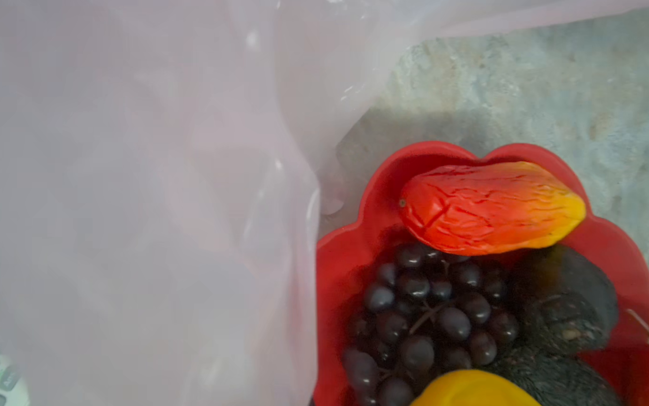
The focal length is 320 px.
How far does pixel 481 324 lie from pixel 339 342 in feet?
0.28

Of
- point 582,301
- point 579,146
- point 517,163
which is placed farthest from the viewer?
point 579,146

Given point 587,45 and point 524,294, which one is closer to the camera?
point 524,294

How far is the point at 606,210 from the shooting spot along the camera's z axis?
0.29 m

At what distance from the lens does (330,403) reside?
19.0cm

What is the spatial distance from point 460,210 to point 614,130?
0.804 ft

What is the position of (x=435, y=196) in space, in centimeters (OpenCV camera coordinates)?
(5.4, -0.2, 16.4)

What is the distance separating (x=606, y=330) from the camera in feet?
0.57

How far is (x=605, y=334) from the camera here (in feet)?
0.57

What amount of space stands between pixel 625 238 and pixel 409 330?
0.16 meters

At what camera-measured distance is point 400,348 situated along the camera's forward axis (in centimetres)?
17.4

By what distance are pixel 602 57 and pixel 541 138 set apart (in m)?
0.10

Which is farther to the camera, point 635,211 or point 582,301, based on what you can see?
point 635,211

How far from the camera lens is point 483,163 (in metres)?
0.20

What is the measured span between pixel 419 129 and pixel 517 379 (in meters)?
0.17

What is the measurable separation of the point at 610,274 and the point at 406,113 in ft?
0.56

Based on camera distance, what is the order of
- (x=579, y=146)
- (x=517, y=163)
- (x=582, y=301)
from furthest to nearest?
(x=579, y=146) > (x=517, y=163) > (x=582, y=301)

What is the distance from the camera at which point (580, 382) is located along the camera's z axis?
0.649ft

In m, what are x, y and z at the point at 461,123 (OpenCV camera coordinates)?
(0.106, -0.057, 0.265)

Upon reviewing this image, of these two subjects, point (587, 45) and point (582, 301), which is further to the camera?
point (587, 45)

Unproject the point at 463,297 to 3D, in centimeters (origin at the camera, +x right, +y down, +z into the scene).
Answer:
(8.3, 5.4, 19.9)

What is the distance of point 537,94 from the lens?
0.29 metres

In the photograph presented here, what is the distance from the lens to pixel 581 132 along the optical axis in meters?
0.30
